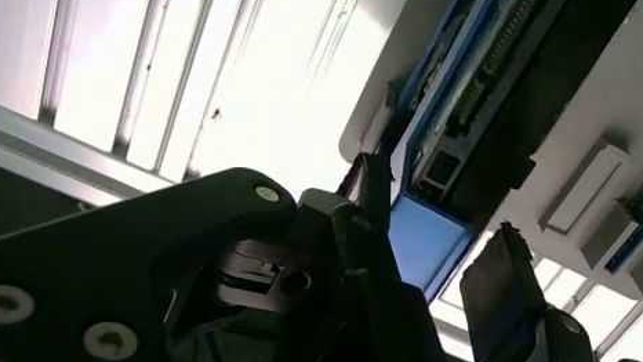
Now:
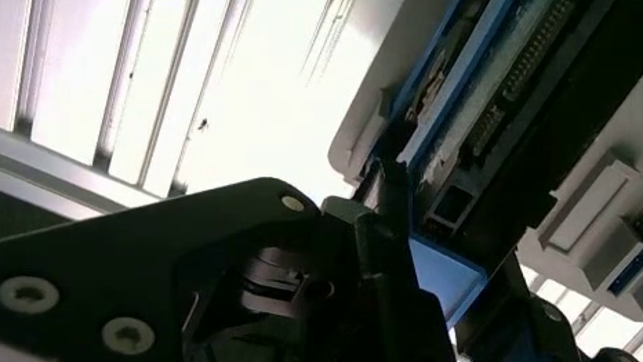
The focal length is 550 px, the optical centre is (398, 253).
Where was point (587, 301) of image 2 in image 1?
[582, 279]
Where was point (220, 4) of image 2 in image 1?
[233, 0]
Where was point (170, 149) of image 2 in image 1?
[185, 137]
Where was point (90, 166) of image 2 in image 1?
[109, 153]
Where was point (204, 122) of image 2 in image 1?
[217, 111]
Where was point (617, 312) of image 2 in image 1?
[612, 290]
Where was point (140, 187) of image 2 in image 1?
[156, 173]
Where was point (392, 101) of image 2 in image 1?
[398, 93]
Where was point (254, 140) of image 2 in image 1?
[264, 128]
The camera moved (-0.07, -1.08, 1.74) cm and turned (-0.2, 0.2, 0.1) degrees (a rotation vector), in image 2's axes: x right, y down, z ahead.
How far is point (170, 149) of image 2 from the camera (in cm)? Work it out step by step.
Match in image 1: (185, 137)
Lens distortion: small
With the camera's turn undone = (185, 137) rotated by (0.2, -0.2, -0.1) degrees = (182, 135)
Shift in y = 135 − 149 = -14 px
Pixels from centre = 135 − 253 = -118 px
Depth = (focal length × move down − pixels from centre × move ahead) / shift = (550 × (-1.08) − (-118) × 1.74) / (-14) = (-594 − (-205.32)) / (-14) = -388.68 / (-14) = 27.8 cm
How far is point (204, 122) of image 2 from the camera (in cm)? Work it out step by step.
Match in image 1: (217, 111)
Lens distortion: small
With the camera's turn undone = (217, 111) rotated by (0.2, -0.2, -0.1) degrees = (214, 109)
Shift in y = 109 − 122 = -13 px
Pixels from centre = 109 − 253 = -144 px
Depth = (focal length × move down − pixels from centre × move ahead) / shift = (550 × (-1.08) − (-144) × 1.74) / (-13) = (-594 − (-250.56)) / (-13) = -343.44 / (-13) = 26.4 cm
